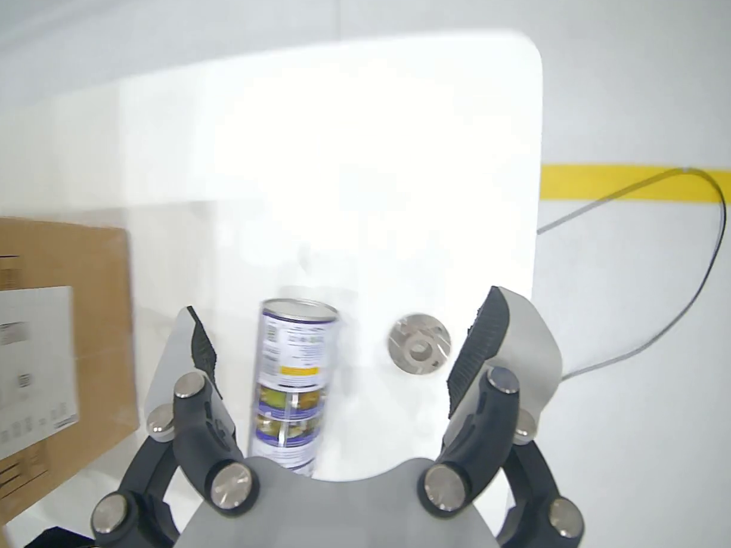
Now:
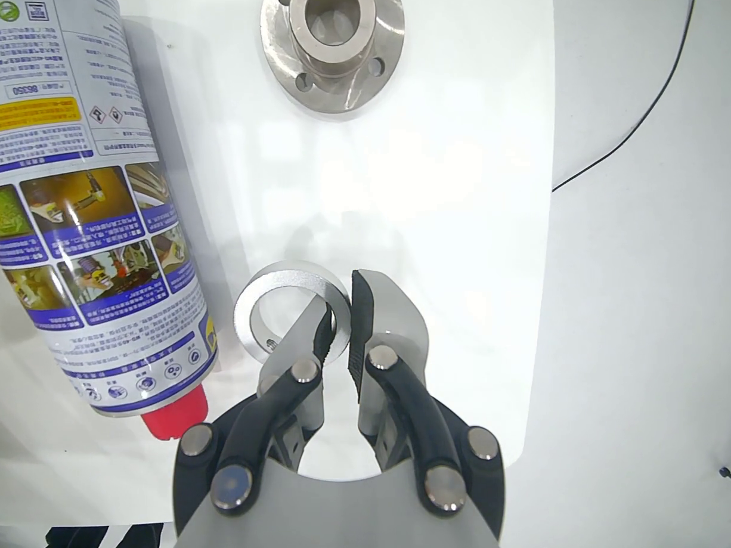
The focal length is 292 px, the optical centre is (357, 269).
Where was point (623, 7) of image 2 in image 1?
[660, 230]
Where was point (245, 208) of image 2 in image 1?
[356, 390]
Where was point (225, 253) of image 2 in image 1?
[336, 409]
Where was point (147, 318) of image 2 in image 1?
[304, 448]
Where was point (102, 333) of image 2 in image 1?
[286, 452]
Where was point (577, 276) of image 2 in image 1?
[602, 458]
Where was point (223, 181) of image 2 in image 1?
[350, 374]
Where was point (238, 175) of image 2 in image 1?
[359, 373]
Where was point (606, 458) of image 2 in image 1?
out of view
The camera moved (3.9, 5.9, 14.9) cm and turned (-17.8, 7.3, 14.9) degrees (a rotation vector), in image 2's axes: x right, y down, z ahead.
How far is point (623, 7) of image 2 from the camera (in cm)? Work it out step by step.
In image 1: (660, 230)
Lens distortion: too large to triangulate
Depth by eye ~ 54.2 cm
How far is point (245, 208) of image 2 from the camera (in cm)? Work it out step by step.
In image 1: (356, 390)
Lens distortion: small
With the camera's turn undone = (356, 390) rotated by (17.8, -7.3, -14.9) degrees = (338, 295)
Shift in x = 338 - 245 = 93 px
Pixels from centre = 338 - 357 = -19 px
Depth = (focal length * move right - pixels from centre * move ahead) / shift = (292 * 3.9 - (-19) * 14.9) / 93 = (1138.8 - (-283.1)) / 93 = 1421.9 / 93 = 15.3 cm
